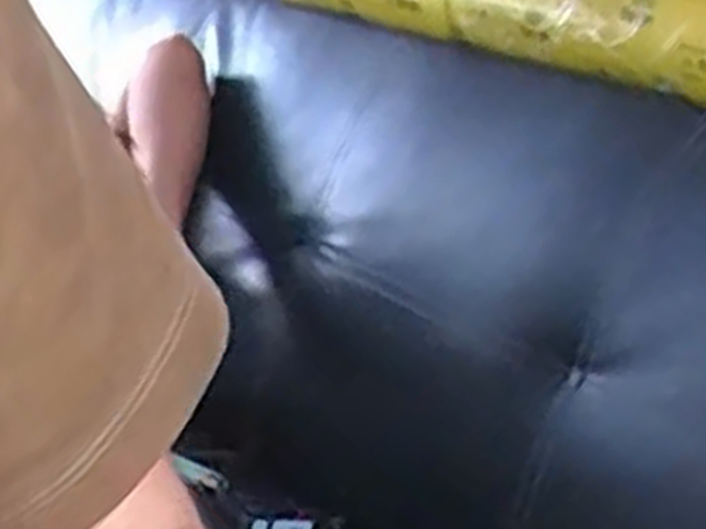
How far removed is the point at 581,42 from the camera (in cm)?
105.5

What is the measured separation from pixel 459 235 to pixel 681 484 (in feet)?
1.034

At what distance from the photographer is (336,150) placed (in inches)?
49.99

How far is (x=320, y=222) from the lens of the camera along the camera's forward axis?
124.3 cm

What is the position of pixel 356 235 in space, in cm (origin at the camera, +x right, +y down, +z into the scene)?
(0.4, -2.8, 119.9)

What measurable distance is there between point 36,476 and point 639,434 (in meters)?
0.694

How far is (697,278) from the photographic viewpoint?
2.955 feet

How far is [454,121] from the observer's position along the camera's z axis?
1.157 m

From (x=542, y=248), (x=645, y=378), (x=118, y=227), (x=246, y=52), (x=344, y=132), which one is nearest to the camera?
(x=118, y=227)

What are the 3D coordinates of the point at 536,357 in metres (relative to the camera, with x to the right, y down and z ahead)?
(0.150, 0.076, 1.000)

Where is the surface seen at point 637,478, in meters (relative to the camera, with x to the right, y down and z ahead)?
(0.215, 0.161, 0.919)

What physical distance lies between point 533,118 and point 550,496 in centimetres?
33.2

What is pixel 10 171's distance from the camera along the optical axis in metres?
0.271

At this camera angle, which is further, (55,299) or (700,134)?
(700,134)

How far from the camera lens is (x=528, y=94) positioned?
1.108 metres

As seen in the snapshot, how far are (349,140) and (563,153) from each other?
29.4 centimetres

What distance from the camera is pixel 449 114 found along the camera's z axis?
3.830 feet

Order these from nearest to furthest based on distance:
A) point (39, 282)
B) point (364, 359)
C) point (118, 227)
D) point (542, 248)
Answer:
point (39, 282) < point (118, 227) < point (542, 248) < point (364, 359)

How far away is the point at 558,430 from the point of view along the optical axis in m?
0.984

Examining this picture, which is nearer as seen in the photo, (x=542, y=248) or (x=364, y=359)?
(x=542, y=248)

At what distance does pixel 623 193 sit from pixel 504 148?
14.5 centimetres

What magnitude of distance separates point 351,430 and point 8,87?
2.941 feet
